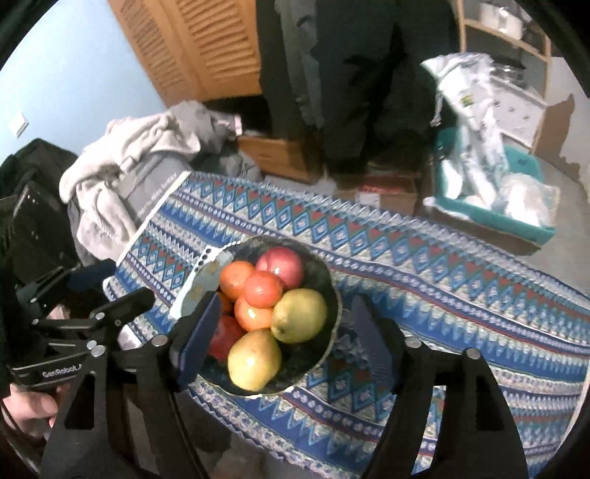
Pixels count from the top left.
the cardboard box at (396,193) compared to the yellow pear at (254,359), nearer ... the yellow pear
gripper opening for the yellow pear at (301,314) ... 67 millimetres
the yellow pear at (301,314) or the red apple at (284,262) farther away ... the red apple
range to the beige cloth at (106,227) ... 431 millimetres
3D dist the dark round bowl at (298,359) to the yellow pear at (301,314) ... 60 millimetres
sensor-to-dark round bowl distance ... 253 millimetres
